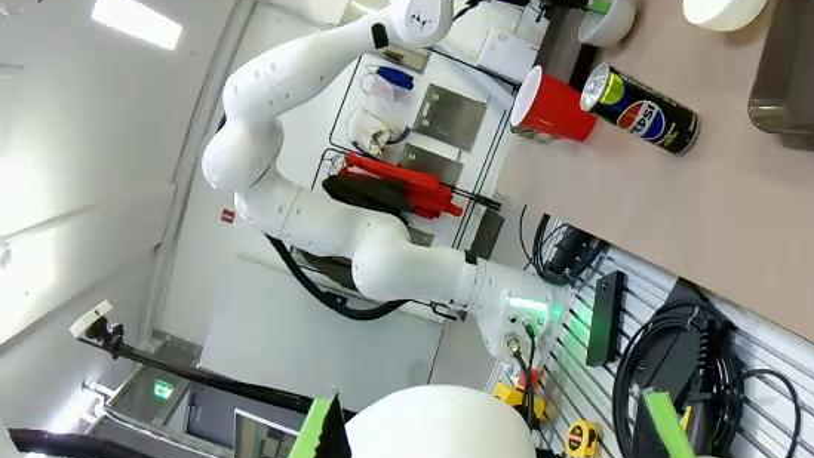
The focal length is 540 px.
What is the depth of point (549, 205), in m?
0.860
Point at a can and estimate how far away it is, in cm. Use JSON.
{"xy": [620, 100], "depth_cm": 47.7}
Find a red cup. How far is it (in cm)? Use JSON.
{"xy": [549, 103], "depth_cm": 75.4}
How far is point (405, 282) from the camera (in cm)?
99.3
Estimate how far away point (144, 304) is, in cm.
403.7
